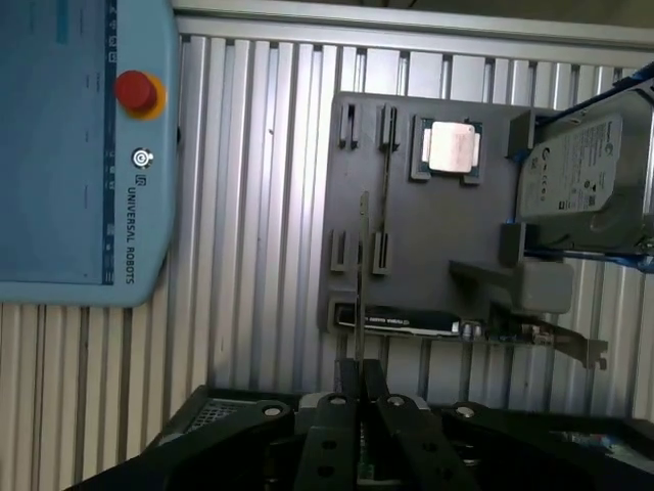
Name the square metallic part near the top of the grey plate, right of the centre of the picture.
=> a computer processor (CPU)
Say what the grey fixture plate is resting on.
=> a ribbed metal surface
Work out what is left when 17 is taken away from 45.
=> 28
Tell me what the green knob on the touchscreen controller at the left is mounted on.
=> The knob is red, not green, and it sits on a yellow-orange base.
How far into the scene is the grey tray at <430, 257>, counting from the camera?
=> 36.4 centimeters
